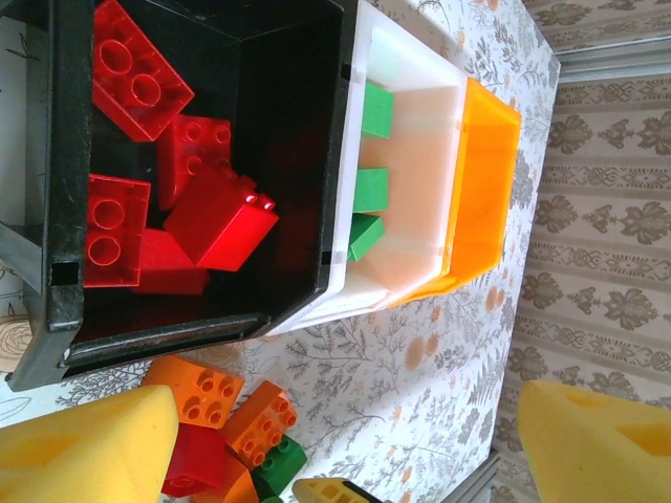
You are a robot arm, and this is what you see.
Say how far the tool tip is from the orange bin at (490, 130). 13.4 inches
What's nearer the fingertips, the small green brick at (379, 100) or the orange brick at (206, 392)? The orange brick
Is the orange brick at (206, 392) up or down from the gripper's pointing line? Down
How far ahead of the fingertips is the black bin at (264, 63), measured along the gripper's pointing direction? 6.5 inches
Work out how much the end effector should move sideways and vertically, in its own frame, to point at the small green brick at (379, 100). 1.0 inches to the right, then 1.7 inches up
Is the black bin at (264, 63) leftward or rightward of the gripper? Left
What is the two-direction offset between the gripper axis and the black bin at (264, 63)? 1.6 inches to the left, then 2.7 inches up
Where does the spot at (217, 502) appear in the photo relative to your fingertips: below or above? Below
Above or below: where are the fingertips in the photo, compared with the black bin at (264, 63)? Below
